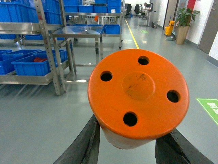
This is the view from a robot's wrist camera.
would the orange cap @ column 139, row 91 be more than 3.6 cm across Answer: Yes
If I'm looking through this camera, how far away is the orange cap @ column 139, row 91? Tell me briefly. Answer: Looking through the camera, the orange cap @ column 139, row 91 is about 62 mm away.
